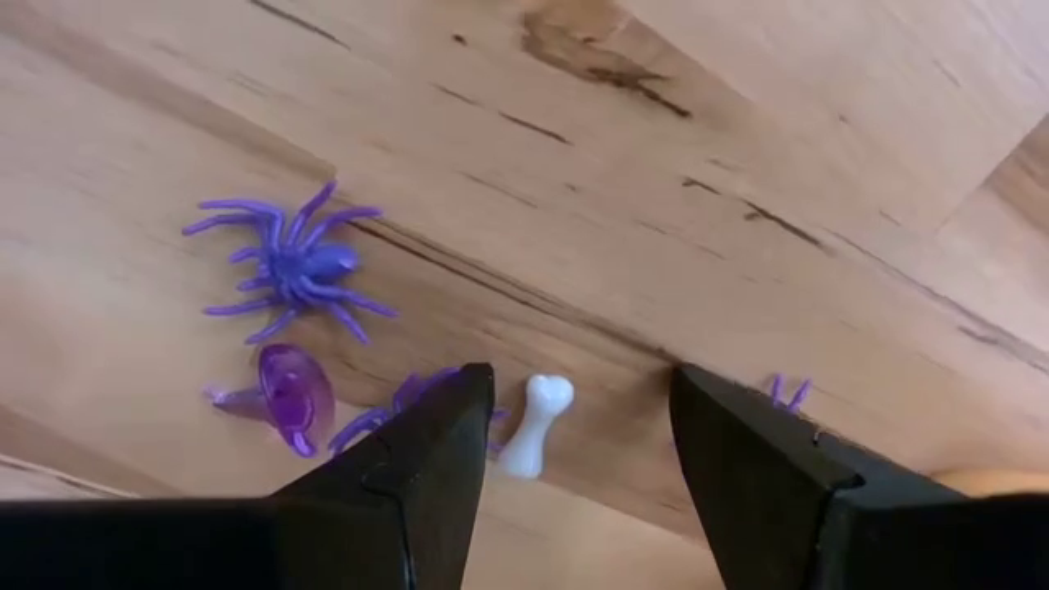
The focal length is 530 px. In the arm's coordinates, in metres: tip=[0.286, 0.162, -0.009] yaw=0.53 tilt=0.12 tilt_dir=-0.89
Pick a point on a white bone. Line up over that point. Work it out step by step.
White bone: pixel (536, 425)
Where the gripper would land: (585, 384)
Offset right in the picture ~ -0.010 m
Offset up in the picture ~ -0.009 m
Picture right, in the arm's axes = (cos(yaw), sin(yaw)) = (cos(0.53), sin(0.53)) = (0.863, 0.506)
Picture up, in the arm's axes = (-sin(yaw), cos(yaw)) = (-0.506, 0.863)
Move = offset right * picture right + offset up * picture up = -0.010 * (0.863, 0.506) + (-0.009) * (-0.506, 0.863) = (-0.004, -0.013) m
Goal = tip + move = (0.286, 0.162) + (-0.004, -0.013) = (0.282, 0.149) m
Distance to move = sqrt((-0.004)**2 + (-0.013)**2) = 0.014 m
Lined up before the move (within 0.02 m)? 0.014 < 0.02, so yes
